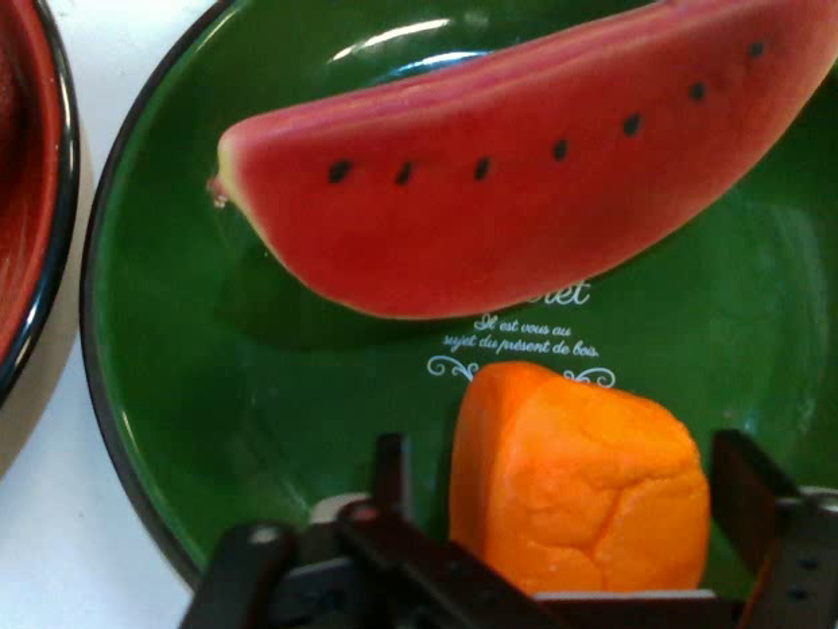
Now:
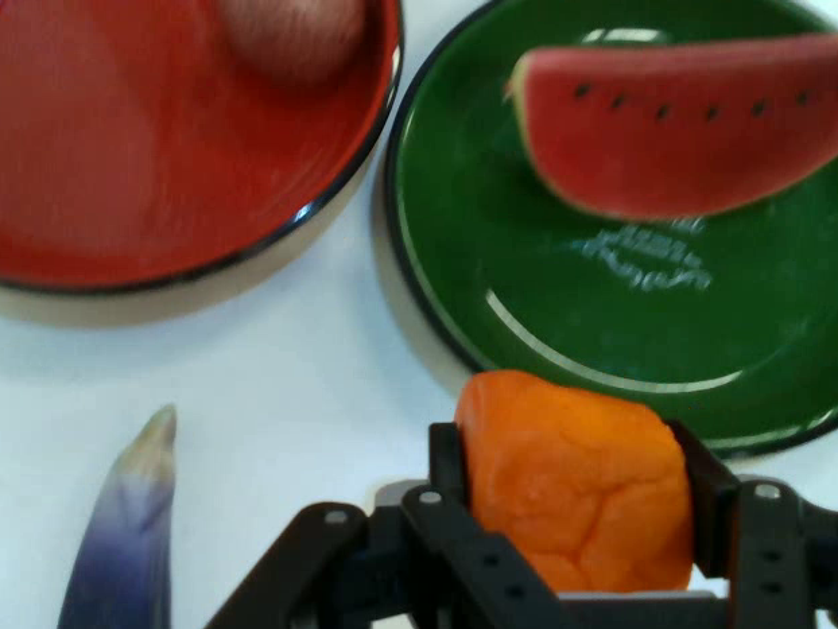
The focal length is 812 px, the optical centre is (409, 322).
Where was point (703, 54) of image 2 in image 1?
[525, 59]
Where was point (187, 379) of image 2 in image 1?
out of view
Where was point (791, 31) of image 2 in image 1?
out of view
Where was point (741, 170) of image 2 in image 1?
[626, 212]
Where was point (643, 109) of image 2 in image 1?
[451, 166]
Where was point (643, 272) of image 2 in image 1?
hidden
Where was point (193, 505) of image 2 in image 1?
out of view
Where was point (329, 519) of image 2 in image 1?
on the gripper
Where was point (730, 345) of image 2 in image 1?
hidden
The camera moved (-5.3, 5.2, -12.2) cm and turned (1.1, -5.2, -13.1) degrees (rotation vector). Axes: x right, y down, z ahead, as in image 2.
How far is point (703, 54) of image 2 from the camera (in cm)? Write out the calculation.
Match in image 1: (525, 59)
Lens distortion: small
Corrected for the turn = (525, 59) rotated by (-1.1, 5.2, 13.1) degrees = (656, 113)
Disparity in y = 113 - 54 = 59 px
Pixels from centre = 113 - 322 = -209 px
Depth = (focal length * move down - pixels from centre * move ahead) / disparity = (812 * 5.2 - (-209) * (-12.2)) / 59 = (4222.4 - 2549.8) / 59 = 1672.6 / 59 = 28.3 cm
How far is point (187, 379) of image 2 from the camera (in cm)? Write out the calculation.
Match in image 1: out of view, so can't triangulate
Estimated depth ≈ 33.3 cm
